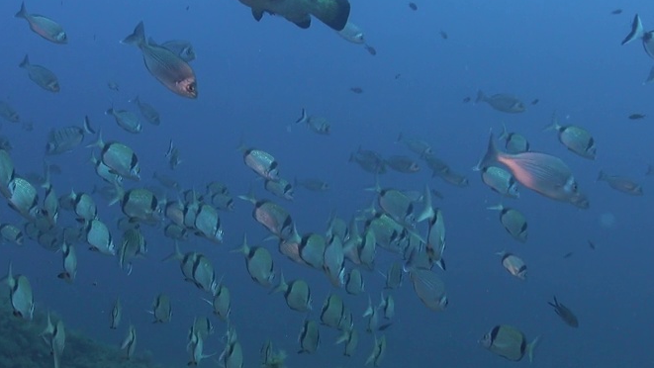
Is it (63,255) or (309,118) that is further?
(309,118)

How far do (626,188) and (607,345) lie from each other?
199 feet

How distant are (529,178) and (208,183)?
7.14 meters

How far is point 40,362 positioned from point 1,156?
8544 mm

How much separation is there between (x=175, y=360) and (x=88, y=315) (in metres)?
13.7

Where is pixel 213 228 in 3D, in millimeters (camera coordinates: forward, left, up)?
(7926, 1480, -567)

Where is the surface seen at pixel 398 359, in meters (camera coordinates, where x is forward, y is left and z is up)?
(45.62, -4.94, -12.64)

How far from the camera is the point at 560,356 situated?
59.9 meters

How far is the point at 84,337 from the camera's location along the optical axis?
565 inches

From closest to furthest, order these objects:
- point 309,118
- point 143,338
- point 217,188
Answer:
point 217,188 → point 309,118 → point 143,338

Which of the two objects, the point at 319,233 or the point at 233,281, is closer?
the point at 319,233

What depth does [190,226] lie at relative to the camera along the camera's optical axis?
813 centimetres

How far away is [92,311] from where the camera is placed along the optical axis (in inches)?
1794

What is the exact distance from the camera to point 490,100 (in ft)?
55.5

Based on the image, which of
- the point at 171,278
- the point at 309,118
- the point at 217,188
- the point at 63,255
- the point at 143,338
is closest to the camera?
the point at 63,255

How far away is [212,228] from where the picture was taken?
7.92m

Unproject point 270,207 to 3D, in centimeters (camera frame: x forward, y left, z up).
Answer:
(738, 69, -28)

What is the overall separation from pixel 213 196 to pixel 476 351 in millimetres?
43356

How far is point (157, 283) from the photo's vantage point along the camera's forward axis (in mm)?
58123

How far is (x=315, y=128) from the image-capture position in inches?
609

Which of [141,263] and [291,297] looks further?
[141,263]

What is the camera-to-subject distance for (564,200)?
6560 millimetres

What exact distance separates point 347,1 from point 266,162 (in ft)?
14.2
